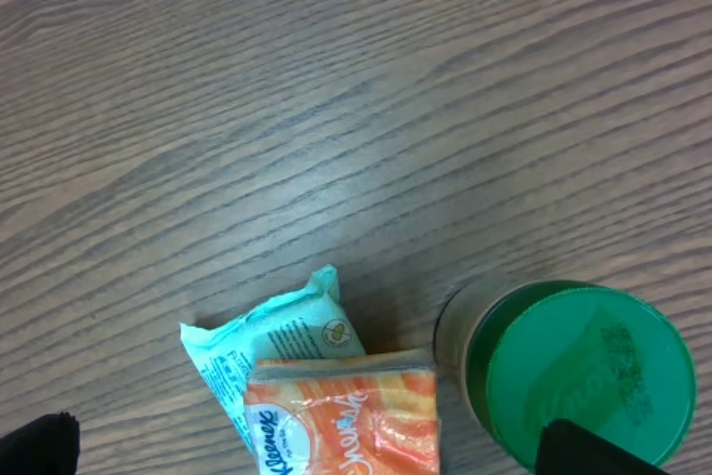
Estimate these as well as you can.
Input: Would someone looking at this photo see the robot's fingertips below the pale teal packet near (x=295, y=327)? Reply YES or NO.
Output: YES
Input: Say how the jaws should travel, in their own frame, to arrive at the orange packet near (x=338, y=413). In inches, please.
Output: 0.4in right / 2.3in down / 2.9in forward
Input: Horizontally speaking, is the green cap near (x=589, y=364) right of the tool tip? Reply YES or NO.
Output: YES
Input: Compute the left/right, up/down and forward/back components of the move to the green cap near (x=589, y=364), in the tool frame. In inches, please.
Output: 3.5in right / 0.8in down / 2.1in forward
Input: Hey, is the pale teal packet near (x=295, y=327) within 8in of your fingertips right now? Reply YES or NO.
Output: YES
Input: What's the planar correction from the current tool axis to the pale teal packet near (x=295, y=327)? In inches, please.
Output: 0.3in left / 1.6in down
